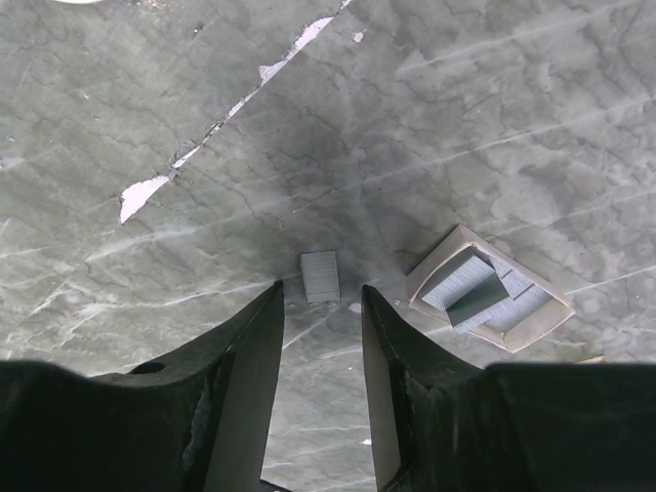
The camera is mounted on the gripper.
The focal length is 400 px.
camera-to-point (311,372) distance: 182 millimeters
point (425,91) depth (from camera): 109 millimeters
distance camera to point (180,476): 61 millimeters
point (604,179)/point (638,289) closer to camera: point (604,179)
camera depth of point (453,160): 123 millimeters
